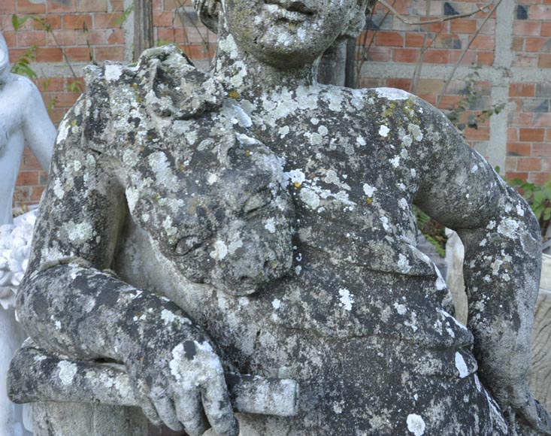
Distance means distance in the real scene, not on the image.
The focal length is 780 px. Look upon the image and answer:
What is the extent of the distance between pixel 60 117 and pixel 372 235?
12.0 feet

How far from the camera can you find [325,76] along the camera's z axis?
9.13 ft

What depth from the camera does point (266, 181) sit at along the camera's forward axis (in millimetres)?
1352

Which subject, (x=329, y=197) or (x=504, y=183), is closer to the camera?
(x=329, y=197)

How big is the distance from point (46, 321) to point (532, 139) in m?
4.08

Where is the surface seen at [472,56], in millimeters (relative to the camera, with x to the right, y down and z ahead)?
(1199, -986, 4742)

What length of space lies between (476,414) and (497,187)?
19.9 inches

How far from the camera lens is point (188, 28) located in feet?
14.7

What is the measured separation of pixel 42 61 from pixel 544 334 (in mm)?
3234

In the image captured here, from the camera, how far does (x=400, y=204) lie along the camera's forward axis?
4.94 feet

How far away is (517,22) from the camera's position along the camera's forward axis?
4727mm

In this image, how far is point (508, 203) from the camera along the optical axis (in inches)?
66.9

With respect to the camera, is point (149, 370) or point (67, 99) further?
point (67, 99)

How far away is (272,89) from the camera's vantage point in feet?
5.00

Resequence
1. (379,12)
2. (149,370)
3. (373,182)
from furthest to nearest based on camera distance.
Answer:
1. (379,12)
2. (373,182)
3. (149,370)

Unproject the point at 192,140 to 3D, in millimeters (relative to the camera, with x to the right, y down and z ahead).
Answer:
(-146, -136, 1379)

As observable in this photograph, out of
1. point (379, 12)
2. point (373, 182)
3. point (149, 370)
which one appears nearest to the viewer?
point (149, 370)

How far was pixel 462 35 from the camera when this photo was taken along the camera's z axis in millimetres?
4691

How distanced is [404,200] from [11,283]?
1.61m

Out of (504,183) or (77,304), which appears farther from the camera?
(504,183)

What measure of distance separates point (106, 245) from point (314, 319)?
0.43 meters

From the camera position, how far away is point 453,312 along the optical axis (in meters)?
1.53

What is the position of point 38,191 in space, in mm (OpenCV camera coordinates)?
(-1442, -163, 4746)
